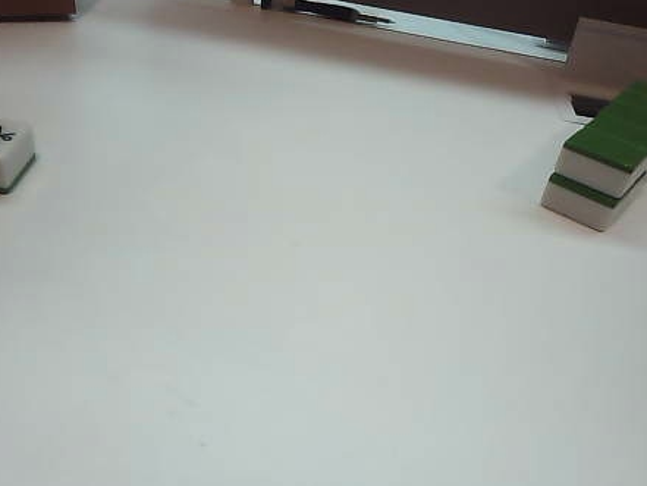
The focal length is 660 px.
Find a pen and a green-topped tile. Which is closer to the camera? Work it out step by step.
Pen: at (270, 0), depth ~ 66.9 cm
Green-topped tile: at (597, 143), depth ~ 41.2 cm
Depths: 41.2 < 66.9
Answer: green-topped tile
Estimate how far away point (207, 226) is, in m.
0.359
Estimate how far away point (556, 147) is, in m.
0.508
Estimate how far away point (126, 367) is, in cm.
27.1
